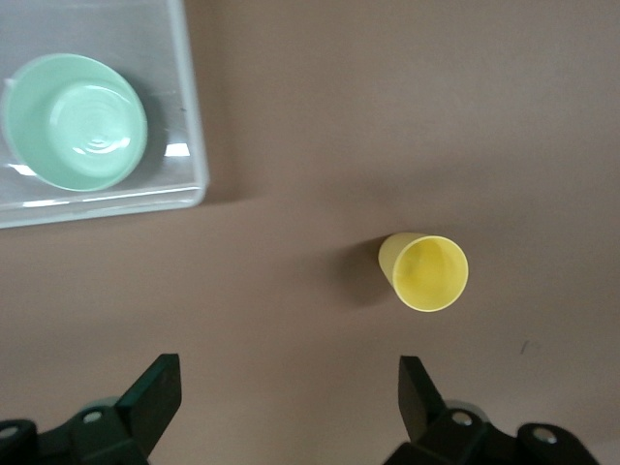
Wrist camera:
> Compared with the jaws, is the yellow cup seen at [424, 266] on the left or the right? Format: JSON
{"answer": "right"}
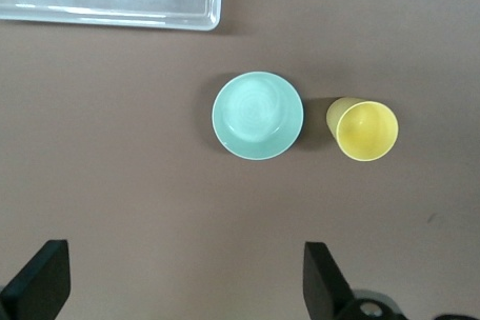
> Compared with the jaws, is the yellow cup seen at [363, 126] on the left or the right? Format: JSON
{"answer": "right"}
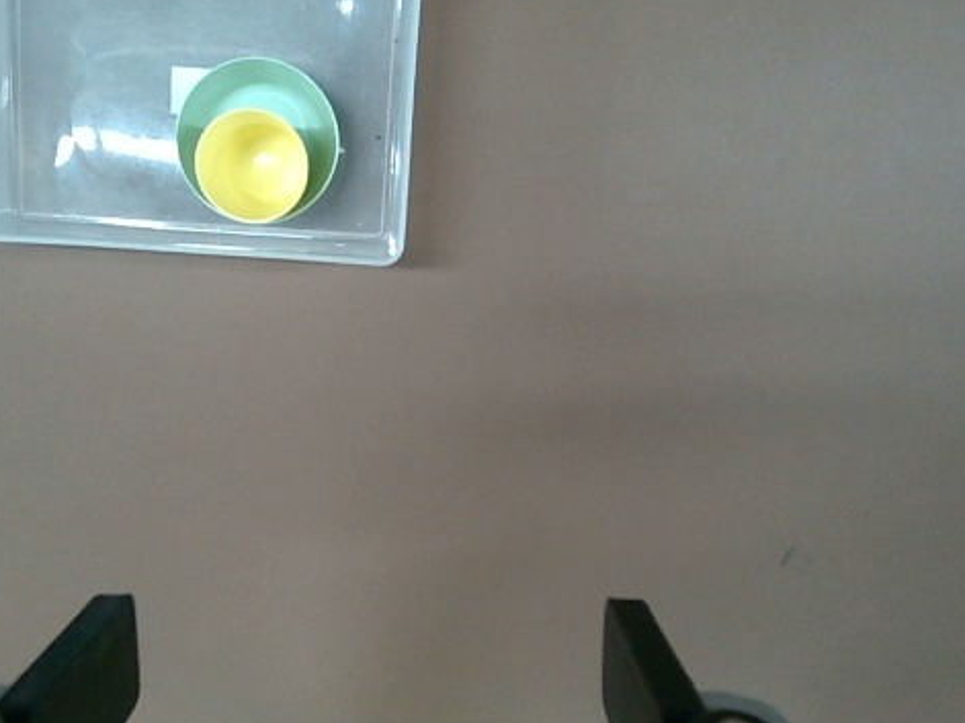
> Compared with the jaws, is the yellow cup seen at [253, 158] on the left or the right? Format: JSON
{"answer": "left"}
